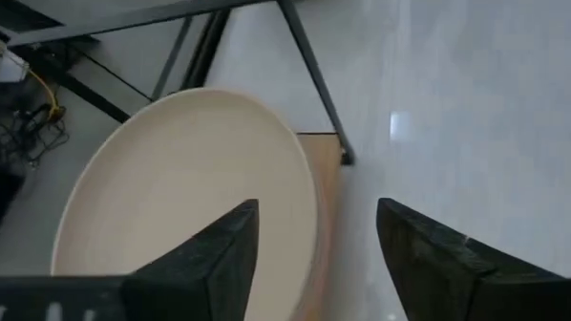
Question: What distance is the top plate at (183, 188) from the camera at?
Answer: 256 mm

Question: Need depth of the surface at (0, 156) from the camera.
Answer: 2048 mm

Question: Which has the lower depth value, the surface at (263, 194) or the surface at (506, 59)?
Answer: The surface at (263, 194)

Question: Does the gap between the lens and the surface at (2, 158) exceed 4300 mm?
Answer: Nope

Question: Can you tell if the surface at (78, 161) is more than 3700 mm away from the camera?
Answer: Nope

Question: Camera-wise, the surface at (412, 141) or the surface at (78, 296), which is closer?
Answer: The surface at (78, 296)

